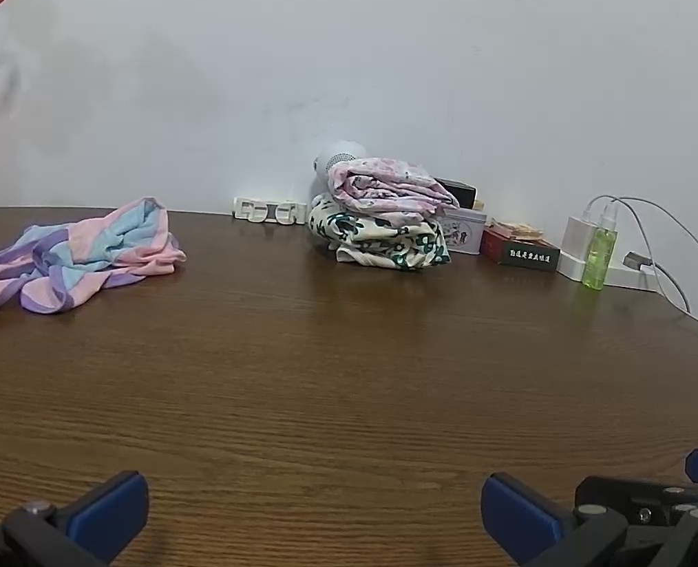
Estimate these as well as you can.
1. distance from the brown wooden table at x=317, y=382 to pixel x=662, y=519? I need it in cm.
22.2
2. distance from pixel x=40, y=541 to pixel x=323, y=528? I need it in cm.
14.5
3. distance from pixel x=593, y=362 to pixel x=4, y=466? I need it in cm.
44.8
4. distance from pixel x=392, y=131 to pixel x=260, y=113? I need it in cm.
19.6
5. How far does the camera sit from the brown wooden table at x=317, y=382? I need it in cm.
31.5
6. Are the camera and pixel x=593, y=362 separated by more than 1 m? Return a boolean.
False
